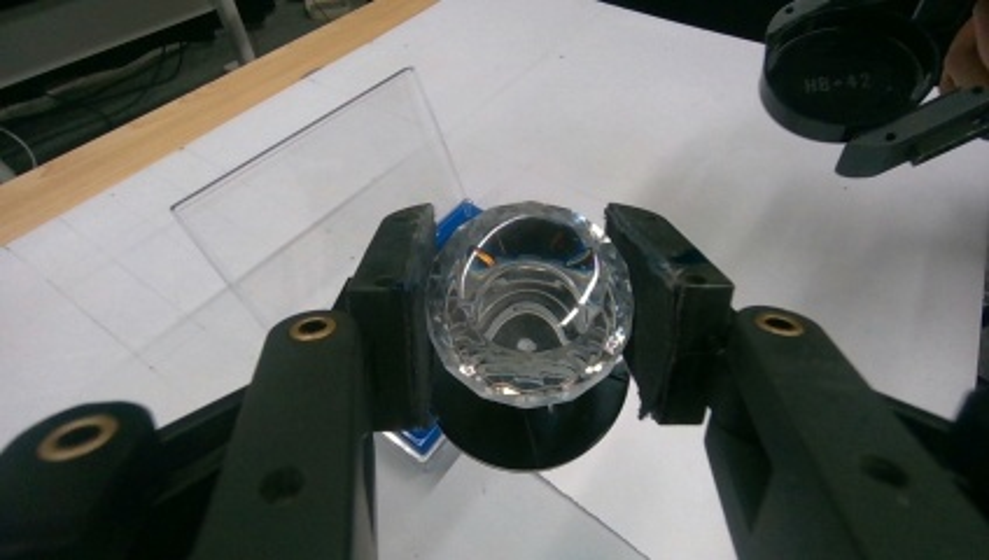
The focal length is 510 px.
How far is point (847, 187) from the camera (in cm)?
34.2
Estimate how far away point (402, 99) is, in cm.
26.5
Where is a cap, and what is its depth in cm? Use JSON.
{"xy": [850, 64], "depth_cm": 17.8}
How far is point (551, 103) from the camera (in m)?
0.406
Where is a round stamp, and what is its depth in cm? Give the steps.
Location: (530, 306)
Opposite edges: (528, 201), (528, 407)
Size in pixels = 407 - 201 = 206 px
True size: about 3.8 cm
Distance = focal length * true size / size in pixels = 510 * 3.8 / 206 = 9.4 cm
